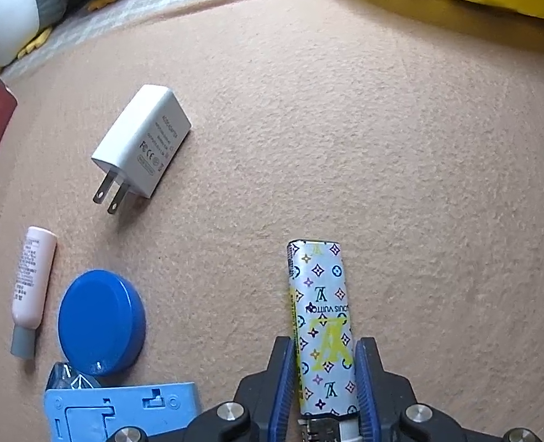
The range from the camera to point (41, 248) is 16.0 cm.
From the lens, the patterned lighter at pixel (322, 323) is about 12.0 cm away.
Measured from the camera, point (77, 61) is 25.9 cm away.
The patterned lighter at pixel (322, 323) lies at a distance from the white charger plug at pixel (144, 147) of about 11.4 cm.
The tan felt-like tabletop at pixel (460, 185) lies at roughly 14.4 cm from the camera.
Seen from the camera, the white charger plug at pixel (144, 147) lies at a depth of 15.4 cm.
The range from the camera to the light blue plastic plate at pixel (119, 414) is 11.7 cm.
